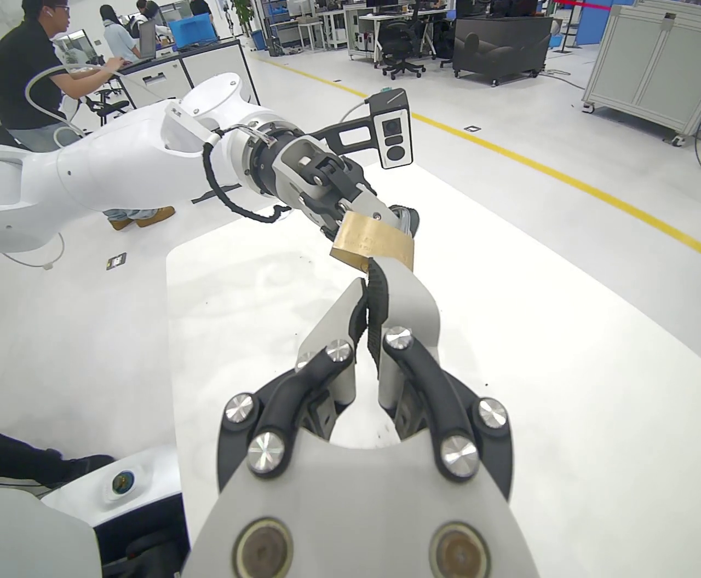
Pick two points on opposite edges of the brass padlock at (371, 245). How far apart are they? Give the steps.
Actual size: about 5.3 cm
Edges: (338, 232), (413, 262)
Size in the image = sqrt((413 - 338)^2 + (262 - 232)^2) = 81 px
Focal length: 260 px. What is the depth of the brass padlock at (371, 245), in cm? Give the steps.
Depth = focal length * actual size / size in the image = 260 * 5.3 / 81 = 17.0 cm
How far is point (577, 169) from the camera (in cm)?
185.9
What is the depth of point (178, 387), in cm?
35.0
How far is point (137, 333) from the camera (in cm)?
136.3
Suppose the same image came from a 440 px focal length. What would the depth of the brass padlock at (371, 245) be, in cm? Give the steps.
Depth = focal length * actual size / size in the image = 440 * 5.3 / 81 = 28.8 cm
